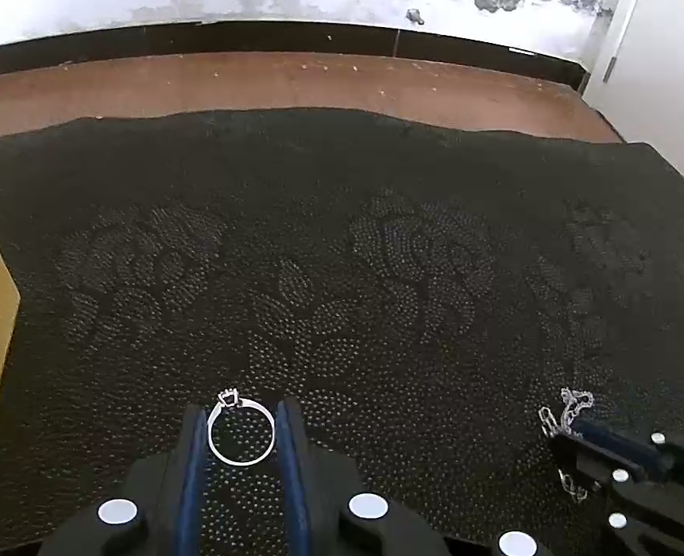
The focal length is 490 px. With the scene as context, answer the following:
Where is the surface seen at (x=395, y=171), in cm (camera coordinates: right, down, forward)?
(3.8, -7.2, 32.9)

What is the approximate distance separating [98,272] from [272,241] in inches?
3.78

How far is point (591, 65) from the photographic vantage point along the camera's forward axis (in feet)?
5.245

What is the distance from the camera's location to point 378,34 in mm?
1435

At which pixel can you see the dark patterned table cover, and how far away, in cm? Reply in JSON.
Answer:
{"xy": [313, 273], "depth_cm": 25.7}

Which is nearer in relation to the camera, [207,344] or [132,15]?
[207,344]

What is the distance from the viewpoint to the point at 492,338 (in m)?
0.252

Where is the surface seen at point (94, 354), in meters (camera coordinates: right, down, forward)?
(-0.113, 0.035, 0.202)

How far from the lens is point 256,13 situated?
4.276 ft

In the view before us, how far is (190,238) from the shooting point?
0.257m

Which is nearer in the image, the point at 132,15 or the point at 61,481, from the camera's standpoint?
the point at 61,481

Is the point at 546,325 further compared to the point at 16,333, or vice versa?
the point at 546,325

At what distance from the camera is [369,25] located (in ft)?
4.634

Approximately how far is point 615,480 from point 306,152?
0.881ft

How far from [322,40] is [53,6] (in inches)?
32.68

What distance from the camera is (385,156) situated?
33.9cm

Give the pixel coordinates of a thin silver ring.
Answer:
(241, 436)

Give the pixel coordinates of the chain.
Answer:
[563,408]

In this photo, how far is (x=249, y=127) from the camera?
336 mm

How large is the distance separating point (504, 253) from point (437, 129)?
0.444ft
